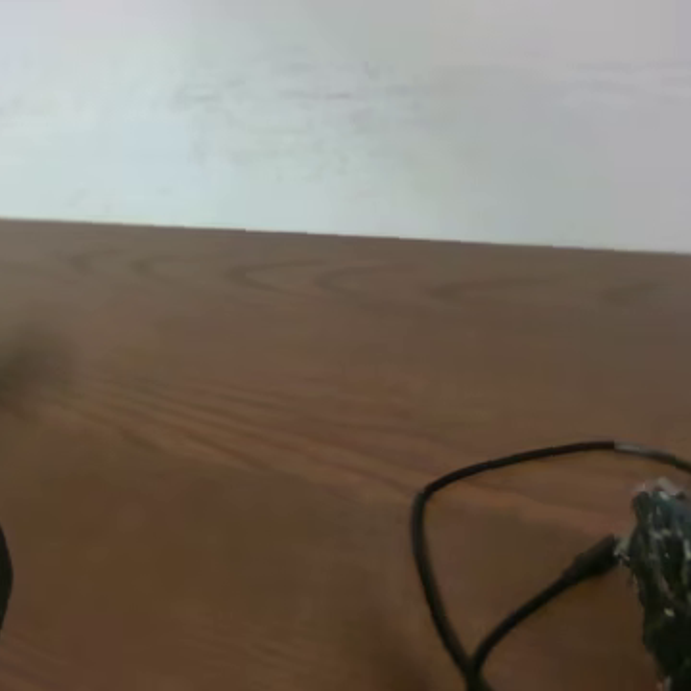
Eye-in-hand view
Align with the plug at (594, 563): left or right? Reply in plain English. Answer: Easy: right.
What is the remaining forward travel for the fingers to reach the plug at (594, 563)? Reply in plain English. Answer: The plug at (594, 563): 5.7 in.
